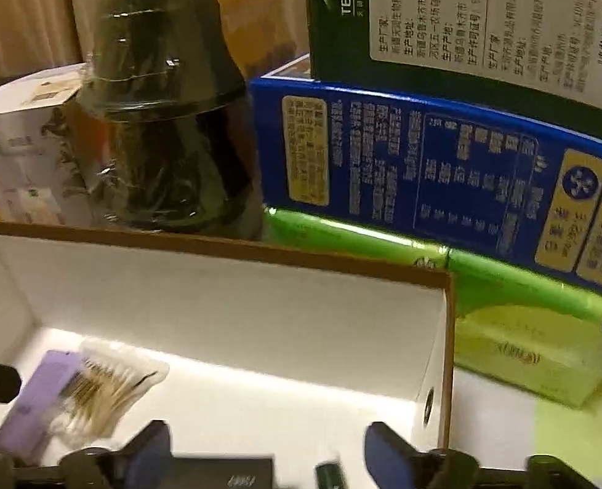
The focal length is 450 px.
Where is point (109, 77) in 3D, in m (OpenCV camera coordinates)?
(-0.117, -0.110, 0.261)

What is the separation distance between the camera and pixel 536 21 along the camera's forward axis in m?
0.188

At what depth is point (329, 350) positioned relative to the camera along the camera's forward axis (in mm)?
282

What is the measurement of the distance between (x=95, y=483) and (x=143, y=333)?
0.262 m

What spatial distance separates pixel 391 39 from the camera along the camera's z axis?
227mm

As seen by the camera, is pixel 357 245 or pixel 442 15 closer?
pixel 442 15

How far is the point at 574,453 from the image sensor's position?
0.830ft

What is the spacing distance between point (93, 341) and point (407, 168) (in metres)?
0.274

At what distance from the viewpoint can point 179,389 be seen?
308 mm

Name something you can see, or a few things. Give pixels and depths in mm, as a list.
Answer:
- box (219, 288): 273 mm

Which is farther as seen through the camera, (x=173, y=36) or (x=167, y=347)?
(x=167, y=347)

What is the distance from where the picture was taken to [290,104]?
0.269 meters

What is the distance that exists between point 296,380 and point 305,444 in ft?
0.161

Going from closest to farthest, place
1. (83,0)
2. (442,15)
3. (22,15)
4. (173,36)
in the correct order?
(442,15), (173,36), (83,0), (22,15)

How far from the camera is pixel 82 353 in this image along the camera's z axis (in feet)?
1.086

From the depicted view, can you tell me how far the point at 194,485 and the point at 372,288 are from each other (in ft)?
0.458

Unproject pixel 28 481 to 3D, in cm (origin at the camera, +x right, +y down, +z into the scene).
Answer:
(-5.4, 4.5, 7.1)

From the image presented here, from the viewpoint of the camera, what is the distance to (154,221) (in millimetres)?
321
